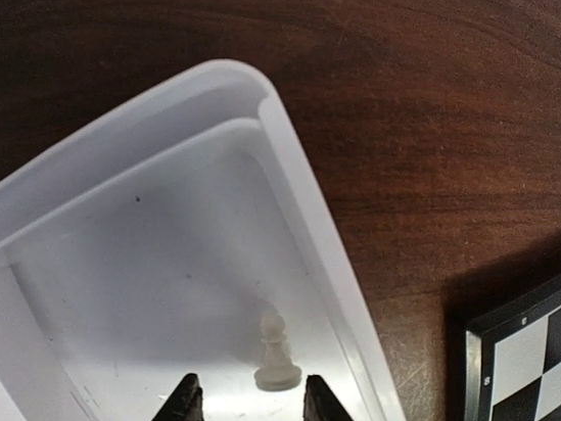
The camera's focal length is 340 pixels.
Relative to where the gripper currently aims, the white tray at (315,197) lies one centimetre right and six centimetres up.
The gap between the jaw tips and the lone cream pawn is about two centimetres.
